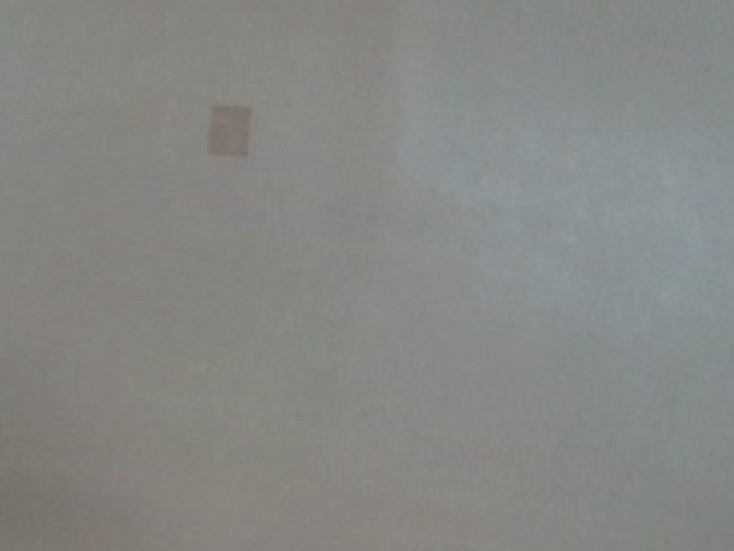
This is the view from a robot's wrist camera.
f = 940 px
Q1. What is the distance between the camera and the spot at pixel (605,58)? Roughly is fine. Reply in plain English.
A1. 23 inches from the camera.

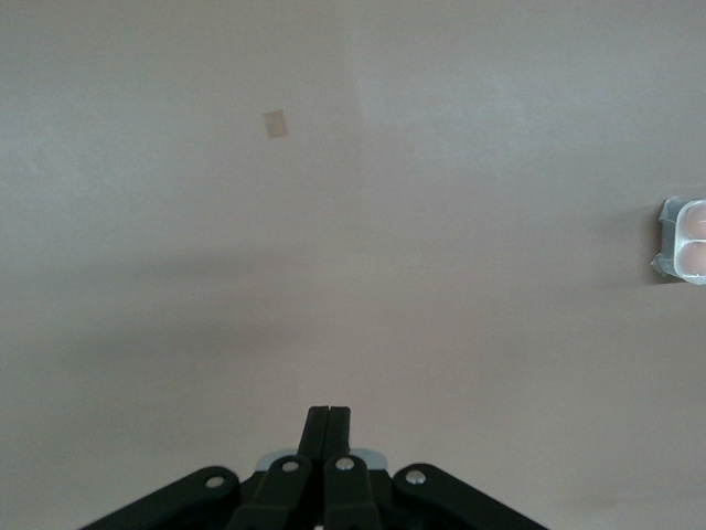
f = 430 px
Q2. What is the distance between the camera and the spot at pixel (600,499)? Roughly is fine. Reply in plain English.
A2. 25 inches from the camera.

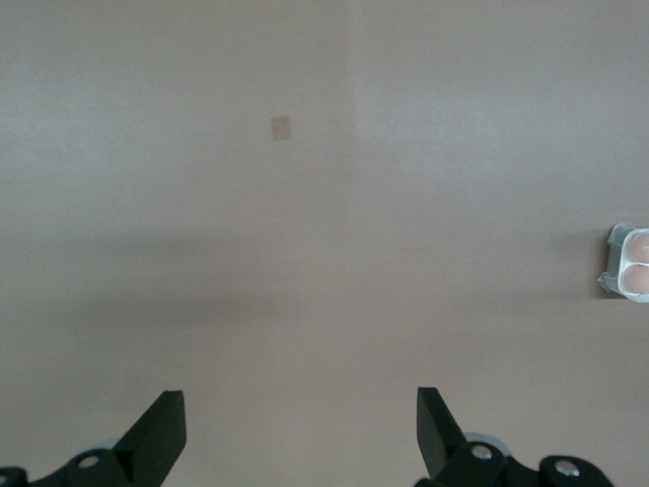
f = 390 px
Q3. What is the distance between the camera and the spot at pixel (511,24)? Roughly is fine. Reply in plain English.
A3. 20 inches from the camera.

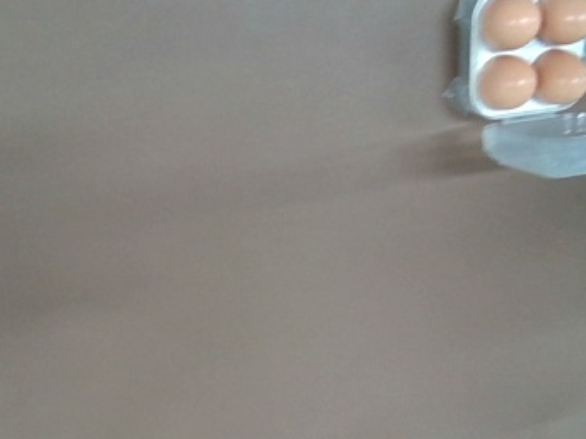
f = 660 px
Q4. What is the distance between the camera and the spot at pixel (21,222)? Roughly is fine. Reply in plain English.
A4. 20 inches from the camera.

